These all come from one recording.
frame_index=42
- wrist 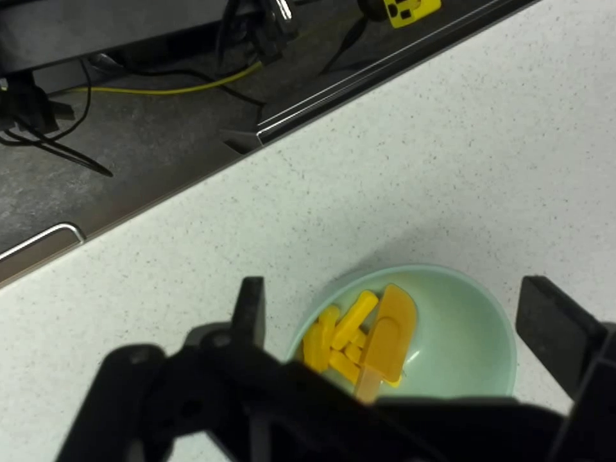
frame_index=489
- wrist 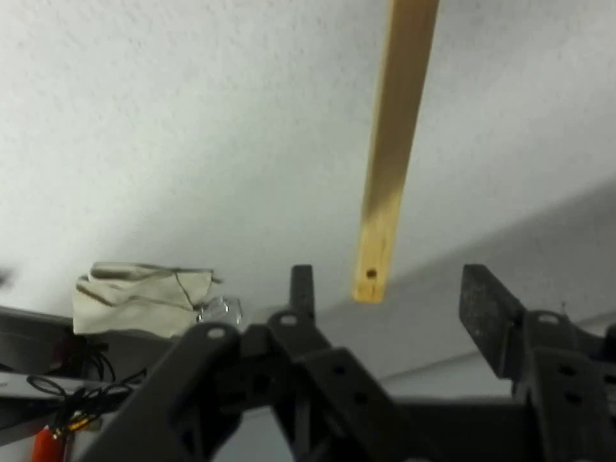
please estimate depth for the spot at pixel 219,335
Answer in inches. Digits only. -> 4.5
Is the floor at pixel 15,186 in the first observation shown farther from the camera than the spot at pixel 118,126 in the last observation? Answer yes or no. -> Yes
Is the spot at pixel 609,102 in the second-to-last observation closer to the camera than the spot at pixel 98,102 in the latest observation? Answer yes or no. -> No
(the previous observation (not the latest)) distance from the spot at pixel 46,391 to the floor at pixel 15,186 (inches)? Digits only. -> 41.2
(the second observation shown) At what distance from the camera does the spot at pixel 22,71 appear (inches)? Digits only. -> 11.2
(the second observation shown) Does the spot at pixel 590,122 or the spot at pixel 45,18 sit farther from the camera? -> spot at pixel 590,122
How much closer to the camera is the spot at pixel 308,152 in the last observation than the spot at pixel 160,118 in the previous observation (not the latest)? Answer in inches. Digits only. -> 34.4
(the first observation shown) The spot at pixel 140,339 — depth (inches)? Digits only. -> 14.2
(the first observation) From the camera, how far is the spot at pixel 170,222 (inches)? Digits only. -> 13.7
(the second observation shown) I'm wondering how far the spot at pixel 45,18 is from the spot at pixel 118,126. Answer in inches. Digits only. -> 3.3
